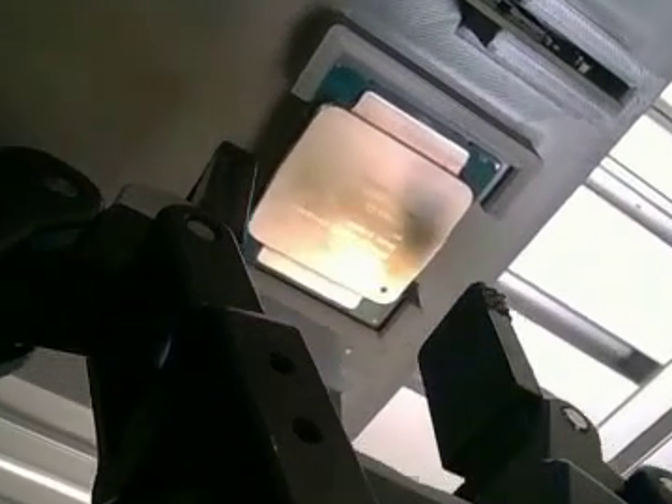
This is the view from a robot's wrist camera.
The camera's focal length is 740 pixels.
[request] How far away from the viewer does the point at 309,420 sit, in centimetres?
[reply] approx. 7.9 centimetres
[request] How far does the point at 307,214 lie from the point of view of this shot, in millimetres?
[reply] approx. 171 millimetres
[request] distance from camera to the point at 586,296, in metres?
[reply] approx. 0.212 metres
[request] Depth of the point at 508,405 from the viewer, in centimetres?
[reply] approx. 12.7 centimetres
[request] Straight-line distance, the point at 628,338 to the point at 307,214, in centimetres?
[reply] approx. 11.0 centimetres
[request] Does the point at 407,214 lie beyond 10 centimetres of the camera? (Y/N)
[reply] Y
